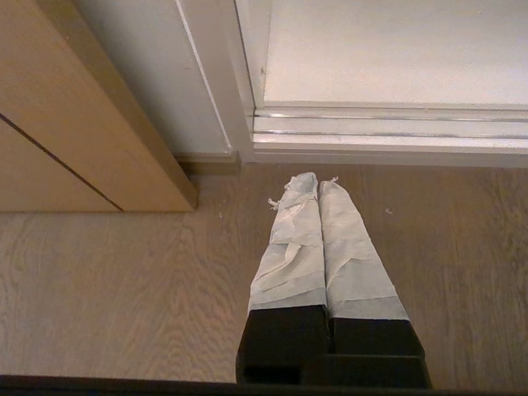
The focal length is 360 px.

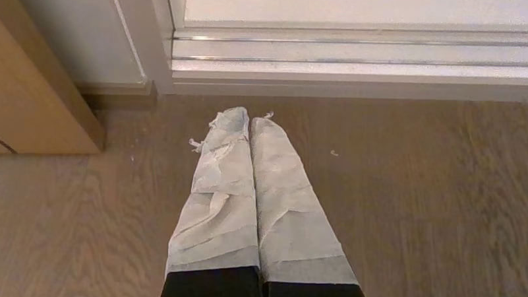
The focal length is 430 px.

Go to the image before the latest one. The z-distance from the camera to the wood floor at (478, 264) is 27.4 inches.
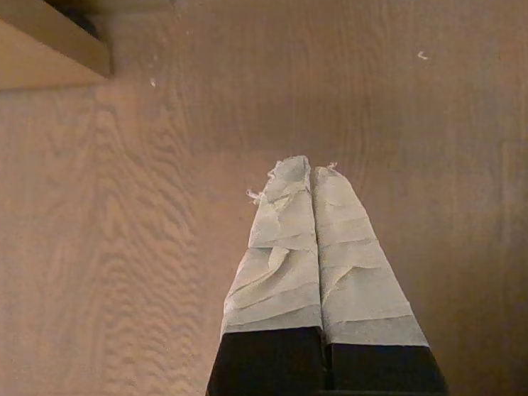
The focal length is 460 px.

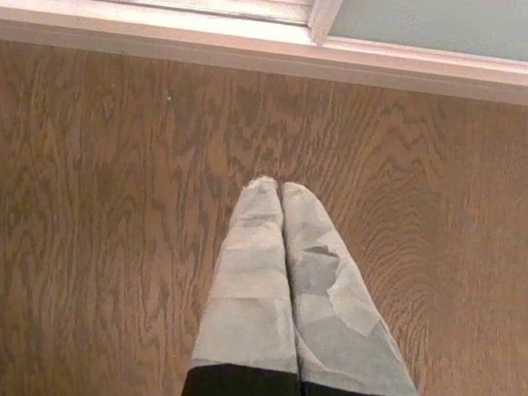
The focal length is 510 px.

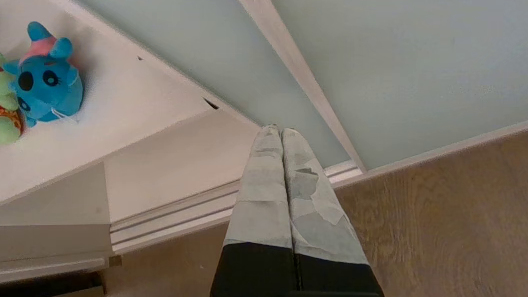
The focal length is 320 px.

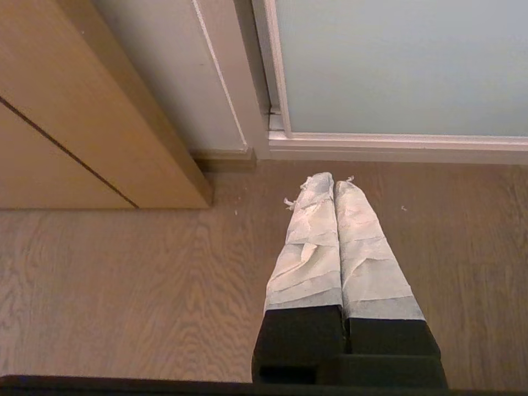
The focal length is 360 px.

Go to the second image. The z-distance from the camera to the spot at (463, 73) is 31.6 inches.
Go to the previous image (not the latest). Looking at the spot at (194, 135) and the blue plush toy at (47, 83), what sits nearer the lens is the blue plush toy at (47, 83).
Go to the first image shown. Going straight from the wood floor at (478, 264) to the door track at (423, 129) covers 11.8 inches.
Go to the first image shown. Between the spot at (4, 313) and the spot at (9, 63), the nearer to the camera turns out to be the spot at (9, 63).
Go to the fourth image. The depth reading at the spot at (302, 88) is 26.7 inches.
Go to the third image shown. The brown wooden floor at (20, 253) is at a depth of 25.5 inches.
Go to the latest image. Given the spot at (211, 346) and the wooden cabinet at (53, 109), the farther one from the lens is the spot at (211, 346).
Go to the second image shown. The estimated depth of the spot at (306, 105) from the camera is 32.6 inches.
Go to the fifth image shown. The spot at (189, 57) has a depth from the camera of 10.5 inches.
